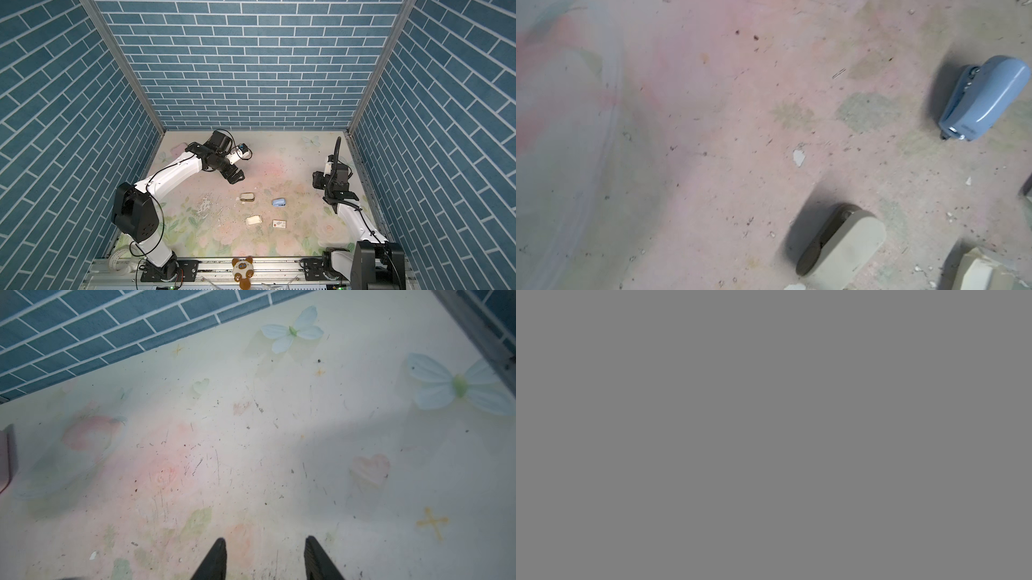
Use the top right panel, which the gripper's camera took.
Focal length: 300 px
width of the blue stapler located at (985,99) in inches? Approximately 1.6 in
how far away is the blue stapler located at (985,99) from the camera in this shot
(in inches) Approximately 8.4 in
